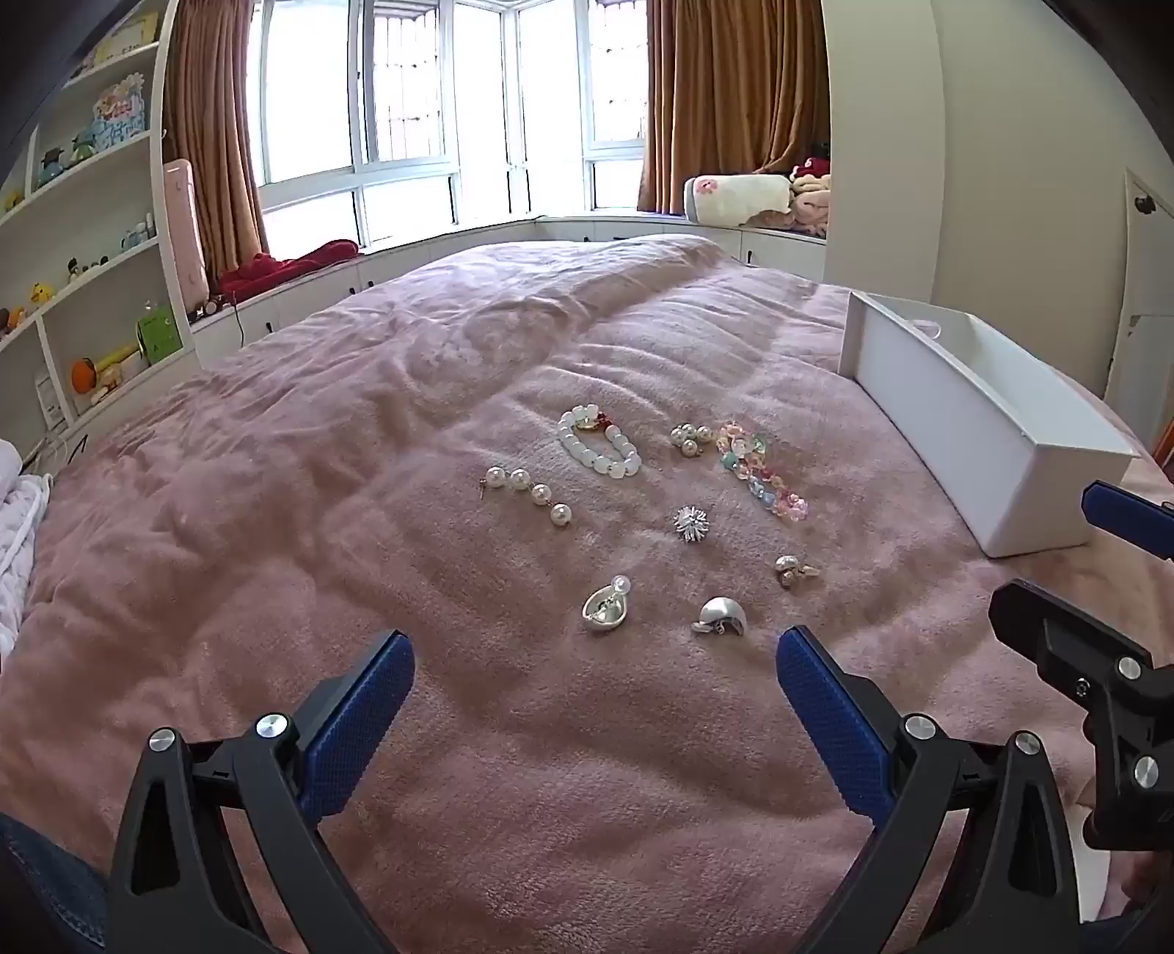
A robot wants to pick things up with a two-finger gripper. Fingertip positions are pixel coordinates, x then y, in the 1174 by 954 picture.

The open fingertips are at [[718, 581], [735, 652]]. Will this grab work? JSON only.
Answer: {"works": true}

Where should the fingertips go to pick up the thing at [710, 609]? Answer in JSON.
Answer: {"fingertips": [[718, 586], [725, 646]]}

